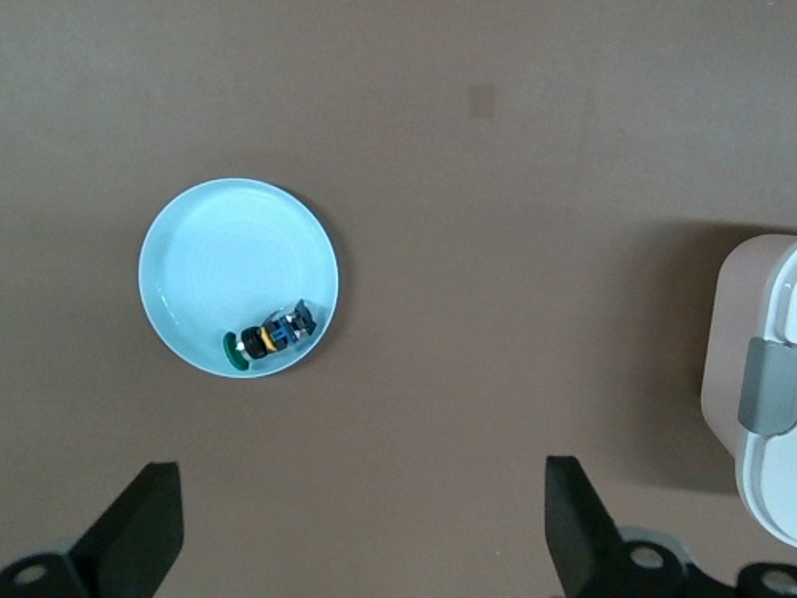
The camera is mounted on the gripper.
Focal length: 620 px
[request] What vertical jog, in the gripper frame, puts the fingertips in line with the blue plate @ (233, 251) (mm)? Just the number. Count up as positive.
[reply] +14
[request] Is the tool tip left of the blue plate @ (233, 251)?
[reply] no
[request] What is the projected distance from the fingertips to the blue plate @ (233, 251) along the approach direction (mm)? Just the number.
[reply] 415
